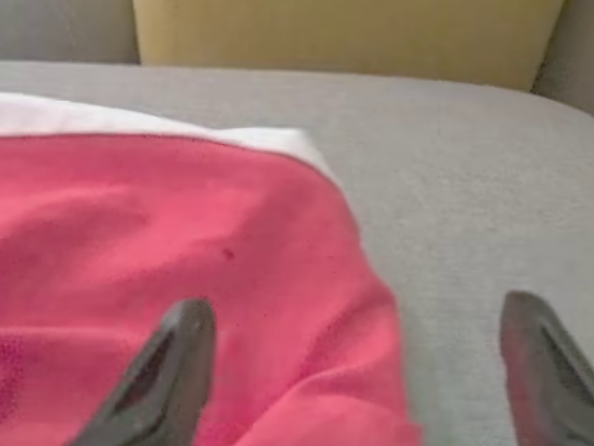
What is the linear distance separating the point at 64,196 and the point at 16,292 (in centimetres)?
2.7

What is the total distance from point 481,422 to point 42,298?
0.143 metres

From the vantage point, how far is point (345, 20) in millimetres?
477

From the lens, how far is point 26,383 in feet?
0.529

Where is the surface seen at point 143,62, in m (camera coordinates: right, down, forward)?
(-0.111, -0.116, 0.532)

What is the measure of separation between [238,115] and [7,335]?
0.210 metres

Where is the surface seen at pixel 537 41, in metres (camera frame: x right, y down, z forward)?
(0.177, -0.134, 0.518)

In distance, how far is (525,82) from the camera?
54.5 centimetres

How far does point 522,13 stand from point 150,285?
410mm

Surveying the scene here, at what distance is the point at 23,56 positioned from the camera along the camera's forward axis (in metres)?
0.532

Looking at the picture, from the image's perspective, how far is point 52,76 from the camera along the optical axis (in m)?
0.369

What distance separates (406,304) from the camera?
0.264m

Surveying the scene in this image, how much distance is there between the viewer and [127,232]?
0.183 meters

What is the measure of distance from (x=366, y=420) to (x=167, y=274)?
0.202ft

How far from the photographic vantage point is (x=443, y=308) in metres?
0.266

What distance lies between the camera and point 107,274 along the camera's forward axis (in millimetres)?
175

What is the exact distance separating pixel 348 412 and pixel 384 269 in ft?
0.367

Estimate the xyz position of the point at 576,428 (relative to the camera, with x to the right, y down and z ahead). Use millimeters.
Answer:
(32, 24, 78)
